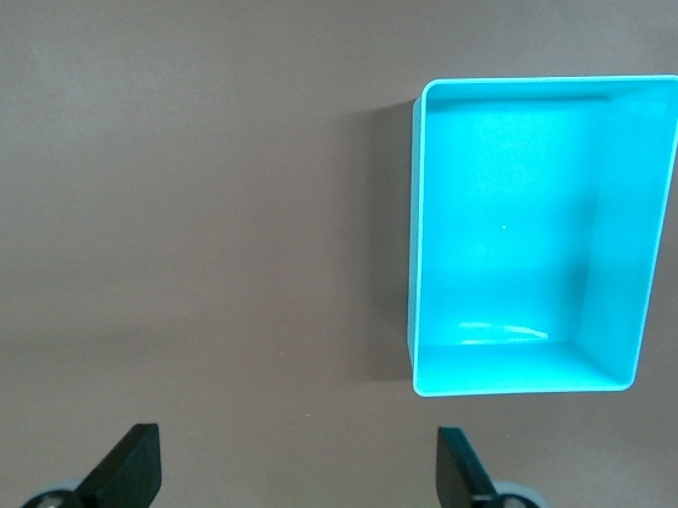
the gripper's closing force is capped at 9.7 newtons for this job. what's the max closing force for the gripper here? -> the closing force is capped at 9.7 newtons.
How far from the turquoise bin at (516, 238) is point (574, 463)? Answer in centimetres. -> Straight line: 34.3 centimetres.
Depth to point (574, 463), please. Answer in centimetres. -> Point (574, 463) sits about 65.1 centimetres away.
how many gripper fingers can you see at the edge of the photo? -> there are two gripper fingers in view.
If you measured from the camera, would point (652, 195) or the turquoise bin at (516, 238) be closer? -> It's point (652, 195).
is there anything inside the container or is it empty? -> it looks empty, with just some shiny reflections inside.
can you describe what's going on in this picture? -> a bright blue plastic bin sits on a plain grey-brown surface, over on the right side of the view. two black gripper fingers poke in from the bottom edge. the rest of the surface is pretty much clear.
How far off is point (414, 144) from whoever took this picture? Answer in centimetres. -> Its depth is about 51.4 centimetres.
